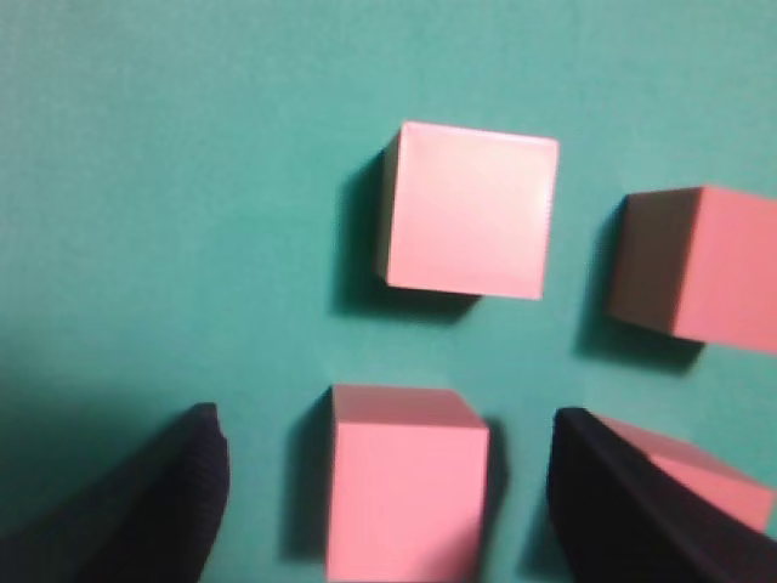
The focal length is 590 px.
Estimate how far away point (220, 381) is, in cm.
13.9
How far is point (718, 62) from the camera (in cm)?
14.8
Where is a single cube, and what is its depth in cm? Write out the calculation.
Pixel: (408, 480)
Edge pixels: (330, 482), (487, 489)
Apparent size = sqrt((487 - 330)**2 + (489 - 482)**2) = 157 px
Real size ~ 3.0 cm
Depth = focal length * real size / apparent size = 590 * 3.0 / 157 = 11.3 cm
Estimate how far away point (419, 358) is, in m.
0.14
